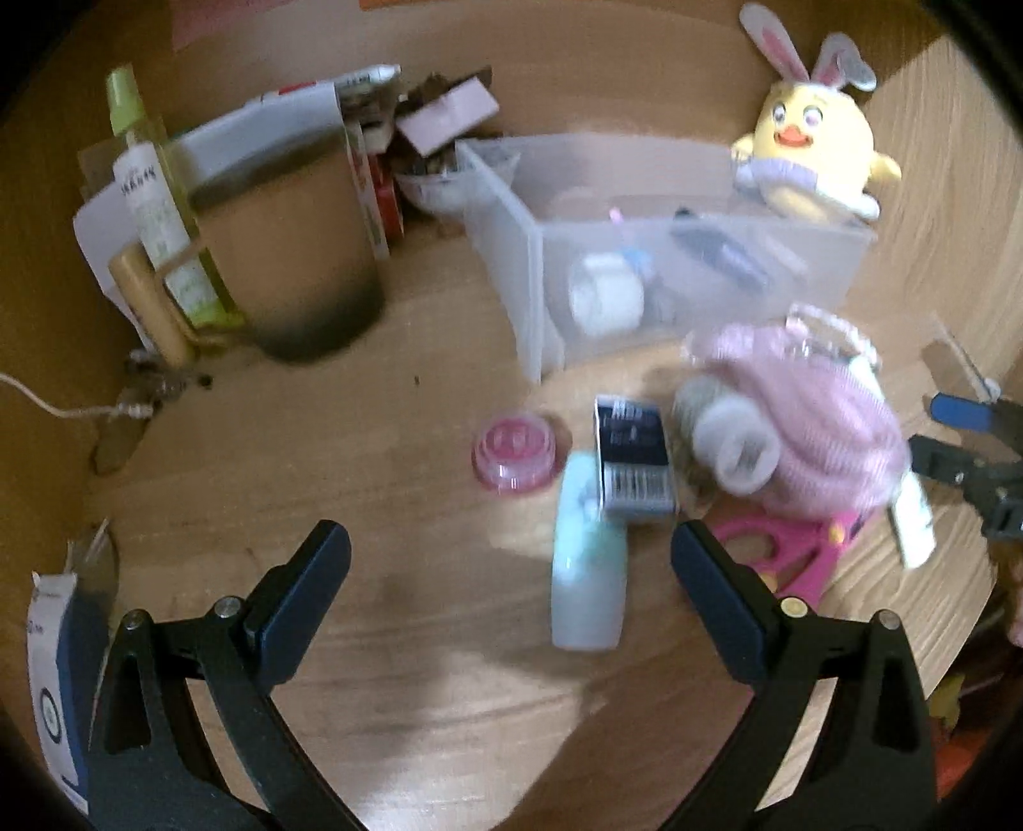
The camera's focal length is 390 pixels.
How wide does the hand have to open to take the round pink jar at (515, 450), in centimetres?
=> 3.4
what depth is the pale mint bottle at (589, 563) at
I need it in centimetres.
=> 11.6
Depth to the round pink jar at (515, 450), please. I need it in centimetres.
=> 14.9
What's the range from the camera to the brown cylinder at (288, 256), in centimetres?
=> 15.2
